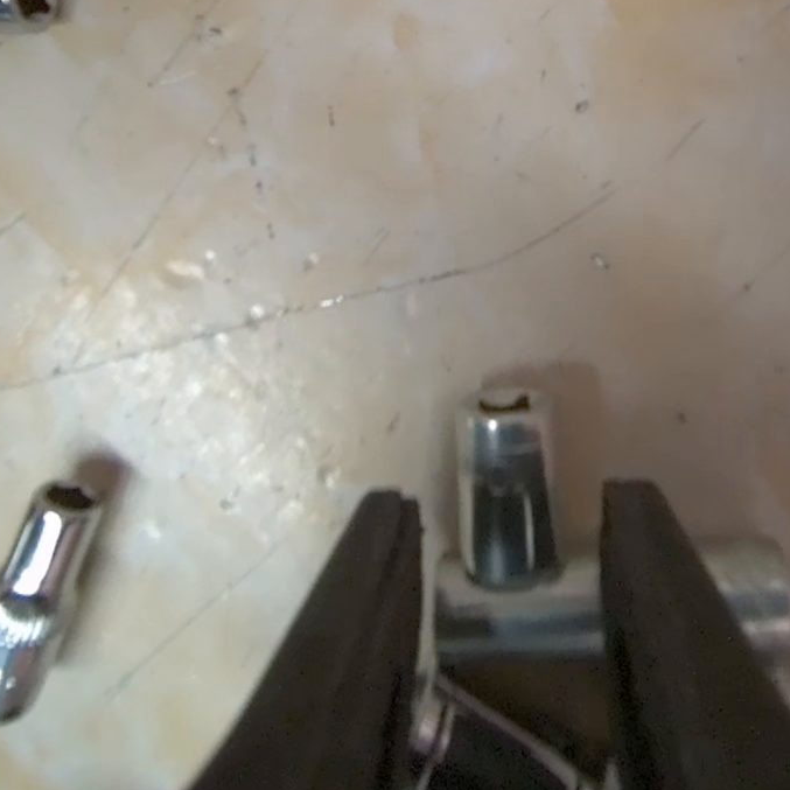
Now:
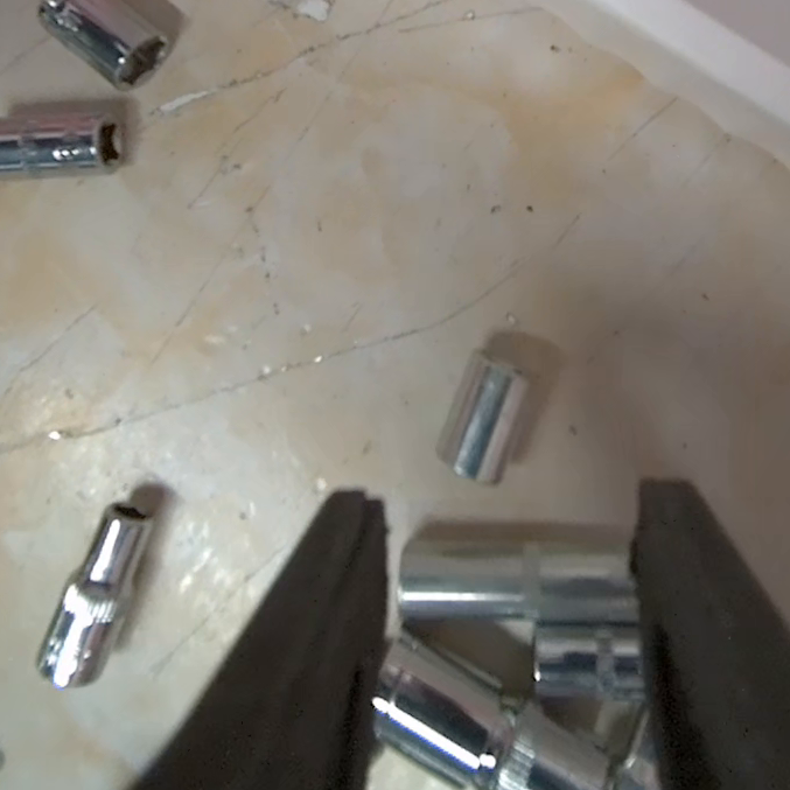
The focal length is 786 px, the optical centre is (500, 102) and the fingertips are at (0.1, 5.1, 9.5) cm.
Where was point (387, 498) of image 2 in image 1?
[422, 495]
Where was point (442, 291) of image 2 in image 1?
[503, 216]
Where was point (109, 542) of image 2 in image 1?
[40, 542]
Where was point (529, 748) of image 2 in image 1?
out of view
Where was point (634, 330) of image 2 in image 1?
[772, 285]
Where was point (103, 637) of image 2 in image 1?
[35, 659]
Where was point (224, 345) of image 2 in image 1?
[199, 277]
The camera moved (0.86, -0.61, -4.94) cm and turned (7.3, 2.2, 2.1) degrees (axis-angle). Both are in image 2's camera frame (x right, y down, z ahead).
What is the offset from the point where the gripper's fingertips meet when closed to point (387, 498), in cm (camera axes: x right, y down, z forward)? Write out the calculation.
In image 1: (422, 495)
Lens distortion: small
Corrected for the turn = (422, 495) rotated by (-7.3, -2.2, -2.1) degrees = (402, 635)
Parallax in y = 635 - 498 = 137 px
Pixels from centre = 635 - 102 = 533 px
Depth = (focal length × move down - pixels from centre × move ahead) / parallax = (786 × (-0.61) - 533 × (-4.94)) / 137 = (-479.46 - (-2633.02)) / 137 = 2153.56 / 137 = 15.7 cm
Right of the camera ≈ -2.3 cm
Down from the camera ≈ 7.4 cm
From the fingertips = (right, down, depth) - fingertips = (-2.3, 7.4, 15.7) - (0.1, 5.1, 9.5) = (-2.4, 2.3, 6.2) cm
Between the fingers? no
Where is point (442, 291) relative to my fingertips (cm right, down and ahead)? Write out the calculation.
In image 1: (503, 216)
Lens distortion: small
Corrected for the turn = (503, 216) rotated by (-7.3, -2.2, -2.1) degrees = (479, 321)
Parallax in x = 479 - 442 = 37 px
Pixels from centre = 479 - 500 = -21 px
Depth = (focal length × move right - pixels from centre × move ahead) / parallax = (786 × 0.86 - (-21) × (-4.94)) / 37 = (675.96 - 103.74) / 37 = 572.22 / 37 = 15.5 cm
Right of the camera ≈ -1.1 cm
Down from the camera ≈ 3.5 cm
From the fingertips = (right, down, depth) - fingertips = (-1.1, 3.5, 15.5) - (0.1, 5.1, 9.5) = (-1.2, -1.6, 6.0) cm
Between the fingers? no
